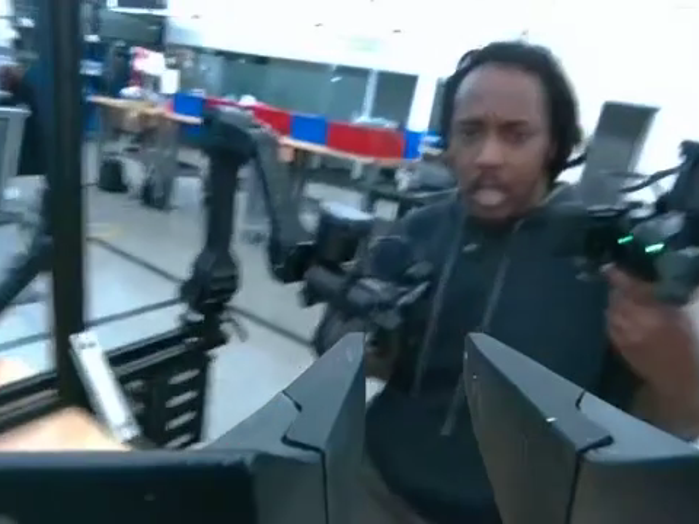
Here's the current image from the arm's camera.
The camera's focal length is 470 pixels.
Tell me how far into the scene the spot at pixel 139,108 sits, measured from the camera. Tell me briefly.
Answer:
Depth: 475 cm.
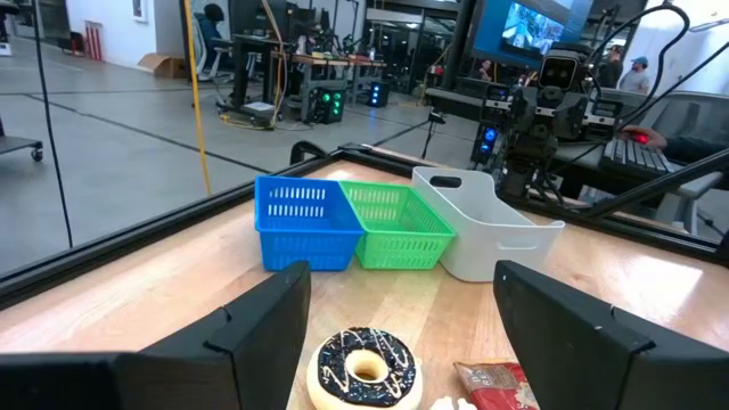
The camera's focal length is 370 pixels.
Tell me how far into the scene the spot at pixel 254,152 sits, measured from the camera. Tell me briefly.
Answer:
Depth: 344 cm.
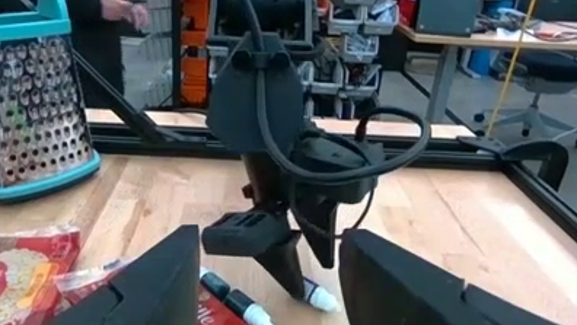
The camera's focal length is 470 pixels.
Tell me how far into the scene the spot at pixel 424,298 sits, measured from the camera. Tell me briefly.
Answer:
Depth: 7 cm.
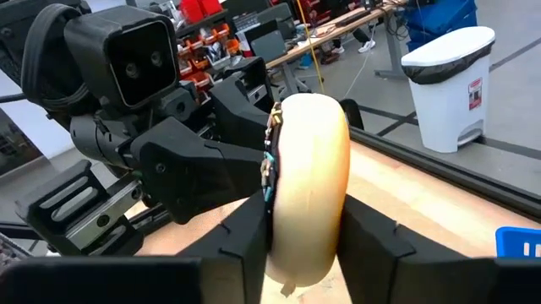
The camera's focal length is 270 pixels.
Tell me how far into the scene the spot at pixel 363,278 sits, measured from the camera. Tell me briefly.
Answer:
Depth: 7 cm.
